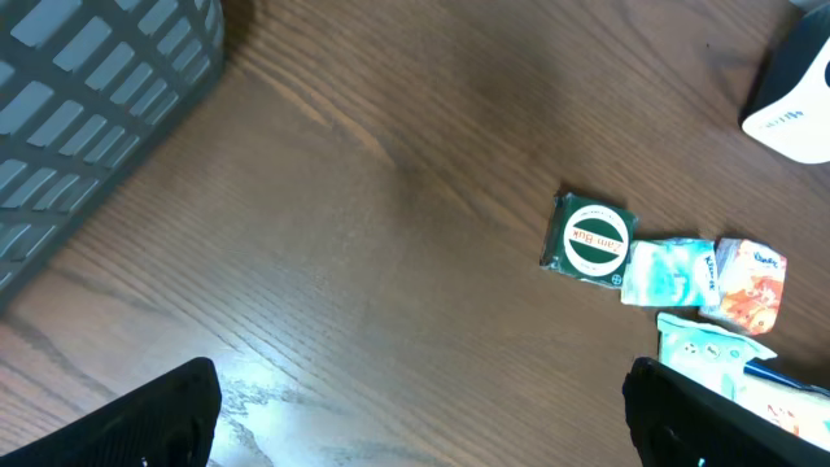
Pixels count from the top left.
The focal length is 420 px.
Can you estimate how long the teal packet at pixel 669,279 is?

Approx. 7.6 cm.

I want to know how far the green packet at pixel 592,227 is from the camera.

Approx. 33.0 cm.

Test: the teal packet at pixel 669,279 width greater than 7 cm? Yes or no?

No.

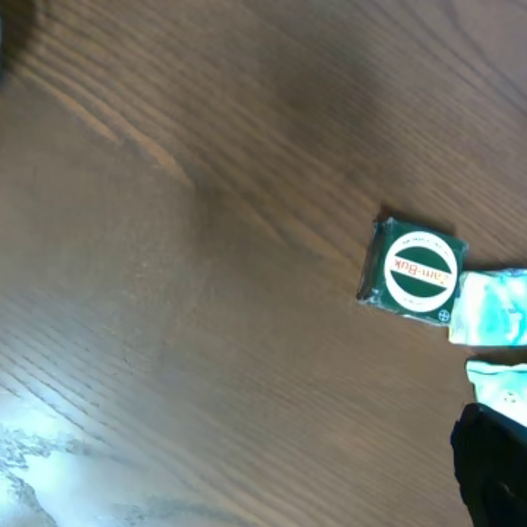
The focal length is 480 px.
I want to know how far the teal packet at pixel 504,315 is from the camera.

Approx. 33.2 cm.

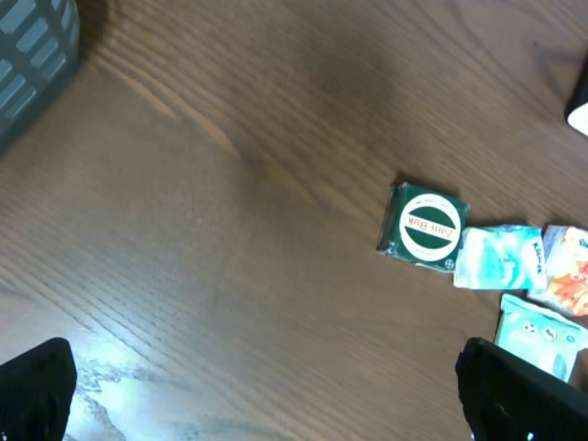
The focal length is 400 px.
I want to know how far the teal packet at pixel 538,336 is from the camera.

Approx. 34.6 cm.

